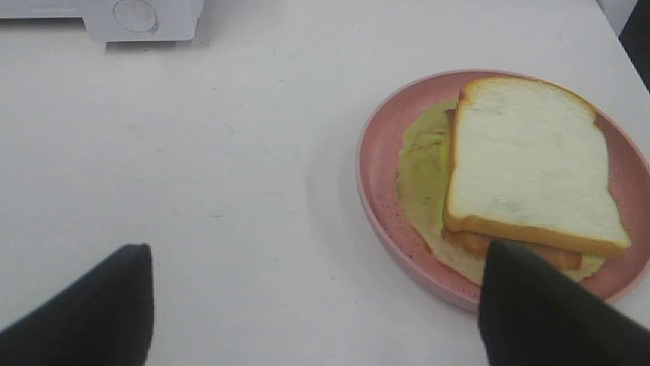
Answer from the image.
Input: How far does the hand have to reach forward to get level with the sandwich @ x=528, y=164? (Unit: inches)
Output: About 9.7 inches.
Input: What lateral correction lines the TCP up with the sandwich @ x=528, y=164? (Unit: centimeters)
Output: Right: 14.7 centimeters.
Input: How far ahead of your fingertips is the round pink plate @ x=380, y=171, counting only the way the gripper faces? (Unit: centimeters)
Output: About 29.4 centimeters.
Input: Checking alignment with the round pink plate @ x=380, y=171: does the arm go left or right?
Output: Right.
